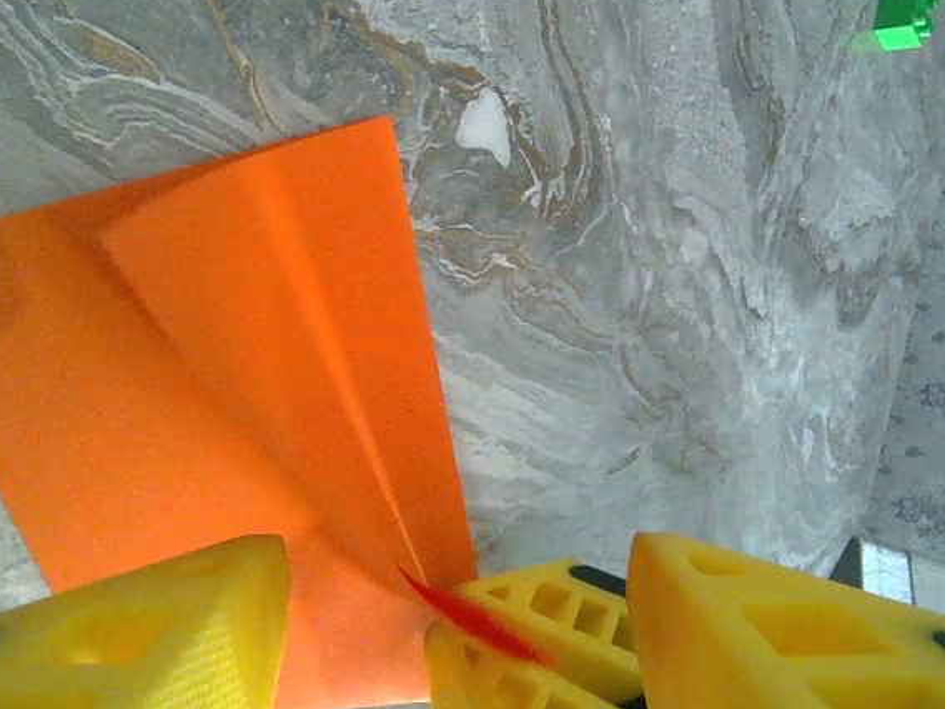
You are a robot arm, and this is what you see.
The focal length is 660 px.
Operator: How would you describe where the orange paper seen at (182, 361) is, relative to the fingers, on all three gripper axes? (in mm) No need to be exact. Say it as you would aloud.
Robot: Fifty-four millimetres left / eleven millimetres up / forty-two millimetres forward.
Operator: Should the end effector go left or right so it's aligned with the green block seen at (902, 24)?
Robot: Right.
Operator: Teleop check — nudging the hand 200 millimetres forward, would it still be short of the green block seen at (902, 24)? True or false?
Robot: True.
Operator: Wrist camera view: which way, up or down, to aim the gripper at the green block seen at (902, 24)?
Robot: Up.
